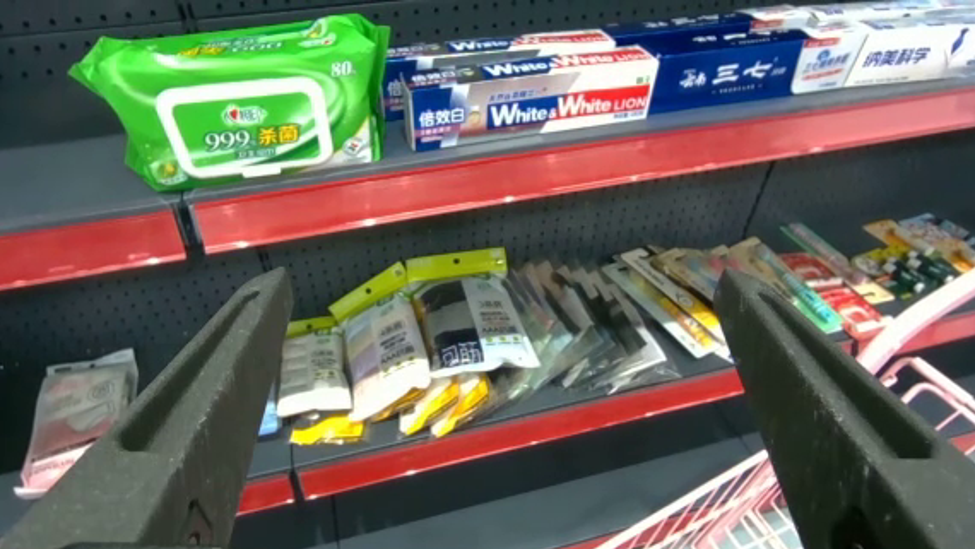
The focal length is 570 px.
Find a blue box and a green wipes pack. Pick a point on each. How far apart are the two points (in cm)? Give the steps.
Blue box: at (722, 69), depth ≈ 51.3 cm
Green wipes pack: at (243, 103), depth ≈ 40.2 cm
Difference in the image plane ≈ 40.3 cm
Depth difference = 51.3 − 40.2 = 11.1 cm
Total distance = √(difference in the image plane² + depth difference²) = √(40.3² + 11.1²) = 41.8 cm
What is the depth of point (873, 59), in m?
0.54
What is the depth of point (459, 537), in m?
1.01
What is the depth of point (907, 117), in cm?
55.3
